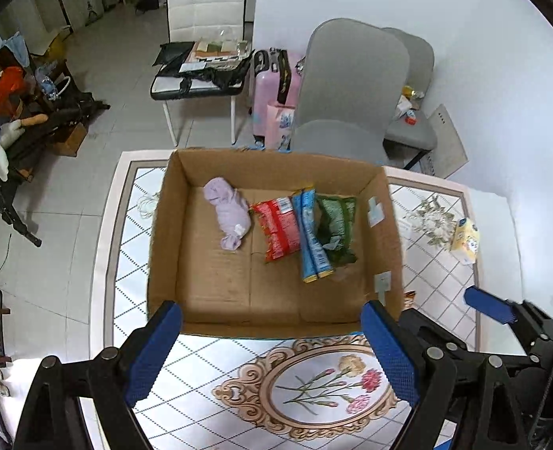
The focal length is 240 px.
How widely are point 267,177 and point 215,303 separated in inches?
8.84

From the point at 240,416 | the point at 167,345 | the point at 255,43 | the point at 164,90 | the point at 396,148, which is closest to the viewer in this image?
the point at 167,345

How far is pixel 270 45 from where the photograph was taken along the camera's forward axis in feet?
3.273

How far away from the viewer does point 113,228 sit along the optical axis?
0.388 meters

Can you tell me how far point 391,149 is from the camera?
127.5 centimetres

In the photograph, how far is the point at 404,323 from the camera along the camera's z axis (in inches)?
5.22

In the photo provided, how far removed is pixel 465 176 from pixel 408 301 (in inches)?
34.08

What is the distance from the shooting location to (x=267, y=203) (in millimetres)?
402

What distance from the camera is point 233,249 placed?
0.365 m

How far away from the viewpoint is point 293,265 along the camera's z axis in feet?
1.317

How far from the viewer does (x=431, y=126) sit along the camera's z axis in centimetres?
103.9

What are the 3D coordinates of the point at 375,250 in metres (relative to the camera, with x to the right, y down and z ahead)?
(0.169, 0.043, 0.387)

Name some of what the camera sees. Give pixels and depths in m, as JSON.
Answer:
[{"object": "blue packet", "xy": [312, 237], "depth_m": 0.358}, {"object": "bundled lilac cloth", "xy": [228, 211], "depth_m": 0.373}, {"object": "red snack bag", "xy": [276, 227], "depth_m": 0.390}, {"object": "yellow tissue pack", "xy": [465, 240], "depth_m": 0.428}, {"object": "green bag", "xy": [335, 225], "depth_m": 0.384}, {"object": "open cardboard box", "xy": [165, 241], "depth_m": 0.322}]

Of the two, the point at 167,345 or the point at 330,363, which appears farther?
the point at 330,363

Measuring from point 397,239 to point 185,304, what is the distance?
344 mm

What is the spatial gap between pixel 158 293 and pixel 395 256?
0.341 m

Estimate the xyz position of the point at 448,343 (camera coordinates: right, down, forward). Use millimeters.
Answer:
(93, 62, 93)

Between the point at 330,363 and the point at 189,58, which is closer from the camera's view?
the point at 330,363
